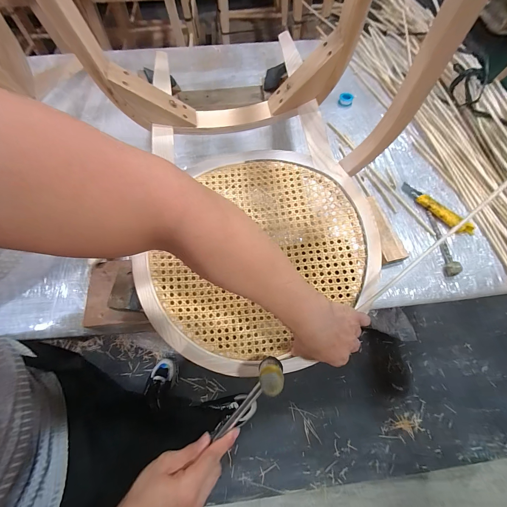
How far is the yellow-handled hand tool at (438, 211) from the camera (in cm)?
59.7
